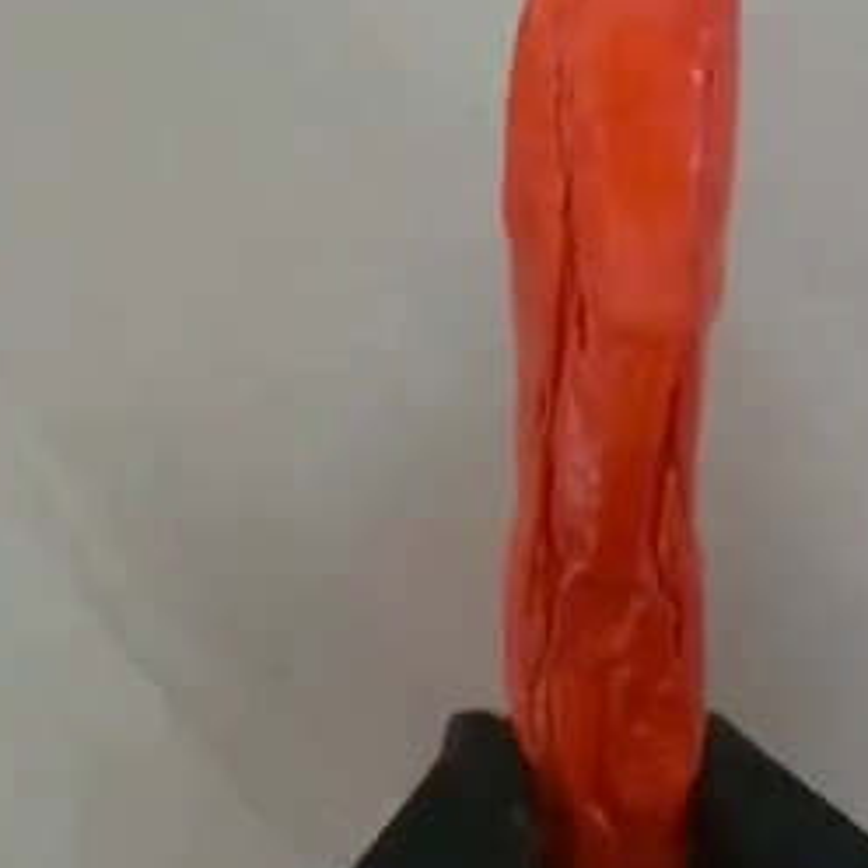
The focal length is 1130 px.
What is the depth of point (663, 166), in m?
0.081
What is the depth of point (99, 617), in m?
0.138
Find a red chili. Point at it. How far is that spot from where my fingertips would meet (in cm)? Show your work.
Where the fingertips would meet: at (571, 784), depth ≈ 10.9 cm
Red chili: at (621, 82), depth ≈ 8.0 cm
Forward = object depth - fingertip depth = 8.0 - 10.9 = -2.9 cm
Right of the fingertips ≈ 0.1 cm
Down from the fingertips ≈ -5.5 cm
Distance = √(forward² + right² + down²) = √((-2.9)² + 0.1² + (-5.5)²) = 6.2 cm
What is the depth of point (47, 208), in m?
0.133
